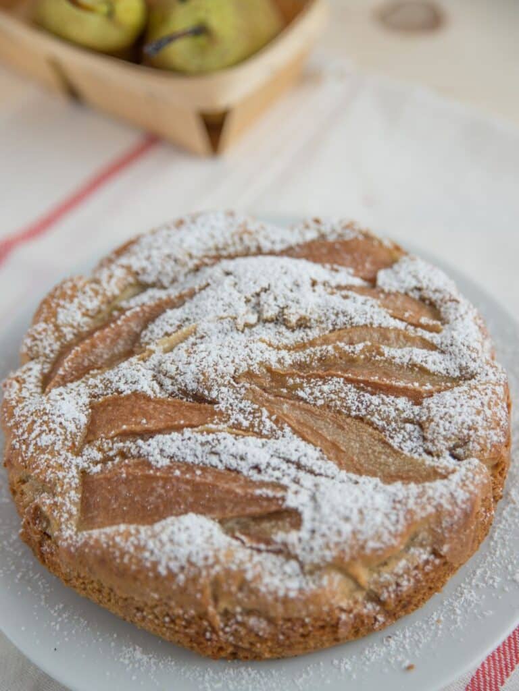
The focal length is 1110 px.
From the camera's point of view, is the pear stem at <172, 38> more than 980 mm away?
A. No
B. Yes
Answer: A.
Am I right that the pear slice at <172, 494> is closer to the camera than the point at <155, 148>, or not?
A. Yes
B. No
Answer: A.
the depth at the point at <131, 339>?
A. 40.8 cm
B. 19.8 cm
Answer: A.
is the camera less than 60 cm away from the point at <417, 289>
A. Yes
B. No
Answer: A.
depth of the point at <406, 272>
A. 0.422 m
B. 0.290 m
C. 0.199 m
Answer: A.
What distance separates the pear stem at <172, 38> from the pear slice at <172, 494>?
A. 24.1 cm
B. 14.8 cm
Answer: A.
